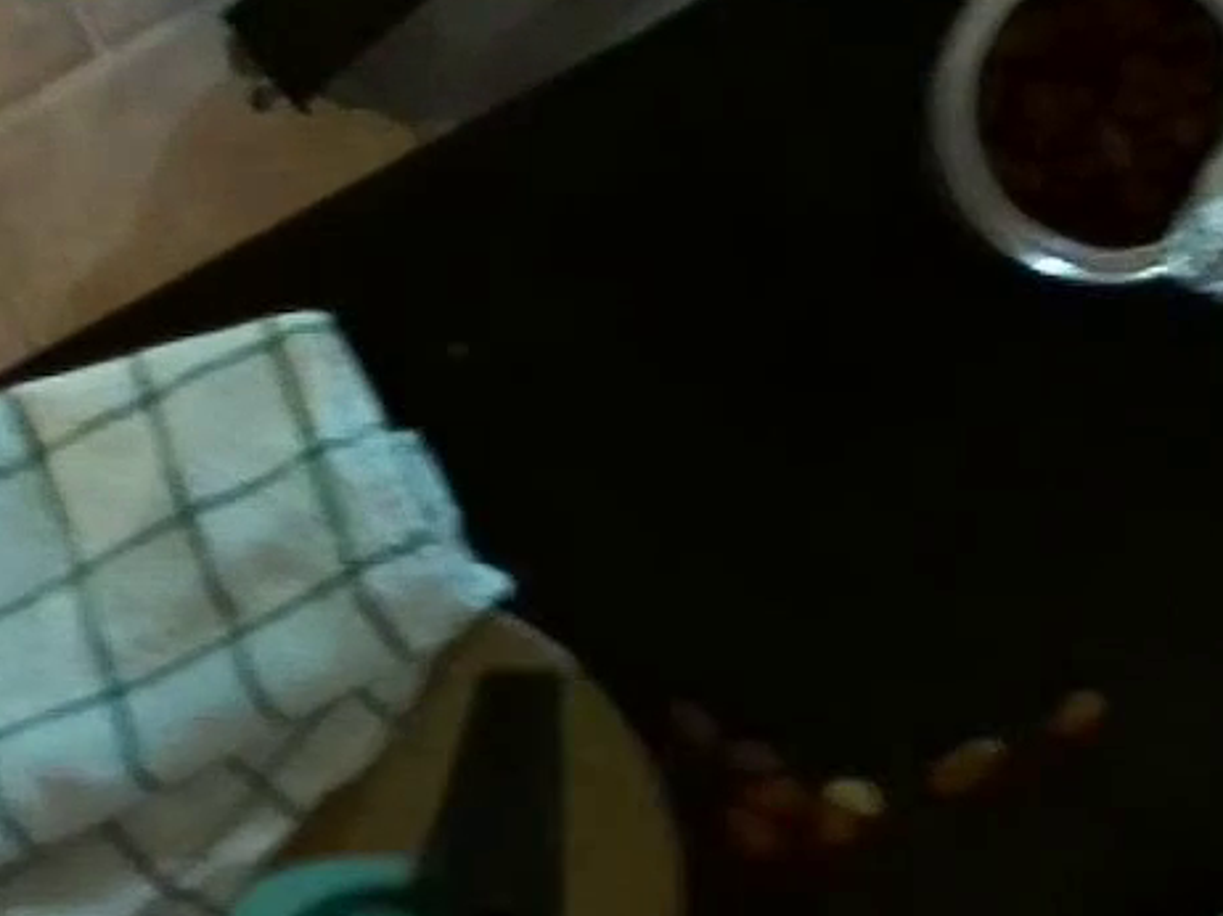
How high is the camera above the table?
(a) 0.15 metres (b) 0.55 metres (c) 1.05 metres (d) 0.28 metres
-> b
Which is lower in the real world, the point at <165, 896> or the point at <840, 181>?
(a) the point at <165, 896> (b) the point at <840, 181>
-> b
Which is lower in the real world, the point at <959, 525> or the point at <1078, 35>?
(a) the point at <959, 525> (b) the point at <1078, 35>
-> a
